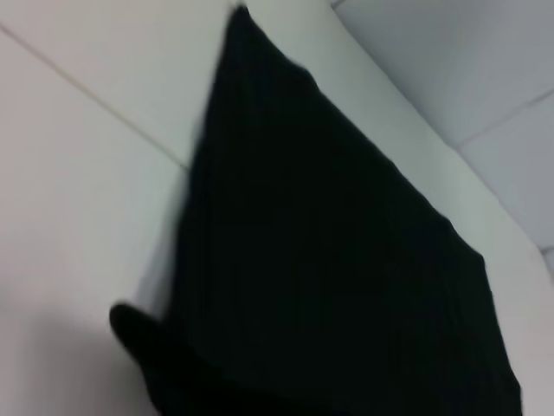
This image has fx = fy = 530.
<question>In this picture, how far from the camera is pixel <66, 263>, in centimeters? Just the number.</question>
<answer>25.7</answer>
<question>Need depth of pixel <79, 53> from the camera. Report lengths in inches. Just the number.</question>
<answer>13.4</answer>
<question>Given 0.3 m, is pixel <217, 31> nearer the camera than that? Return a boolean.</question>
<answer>False</answer>
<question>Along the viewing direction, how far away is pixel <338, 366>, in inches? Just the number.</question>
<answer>15.0</answer>
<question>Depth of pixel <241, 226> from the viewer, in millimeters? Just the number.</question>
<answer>371</answer>
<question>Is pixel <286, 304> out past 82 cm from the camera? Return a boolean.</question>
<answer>False</answer>
